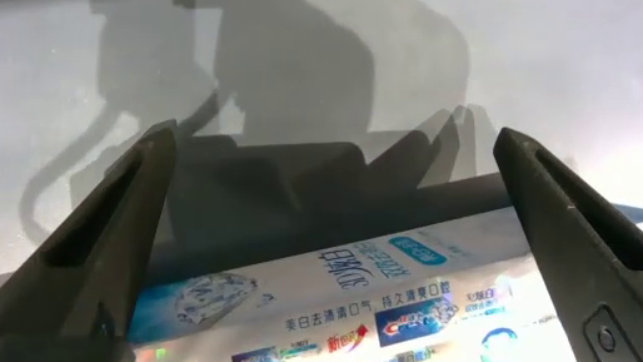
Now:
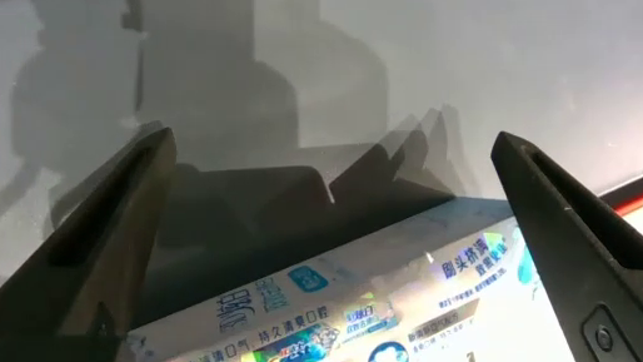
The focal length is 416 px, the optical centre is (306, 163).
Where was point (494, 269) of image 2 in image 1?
hidden
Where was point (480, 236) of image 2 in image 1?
hidden
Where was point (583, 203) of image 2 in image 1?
on the gripper
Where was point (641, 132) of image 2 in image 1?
out of view
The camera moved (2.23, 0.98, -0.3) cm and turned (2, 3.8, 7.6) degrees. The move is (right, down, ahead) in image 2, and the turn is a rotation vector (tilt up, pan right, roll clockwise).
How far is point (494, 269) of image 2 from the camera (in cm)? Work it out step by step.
Same point in image 1: hidden, so can't triangulate
Depth ≈ 12.8 cm
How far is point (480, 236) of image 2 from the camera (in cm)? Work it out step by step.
Same point in image 1: hidden, so can't triangulate
Depth ≈ 12.7 cm
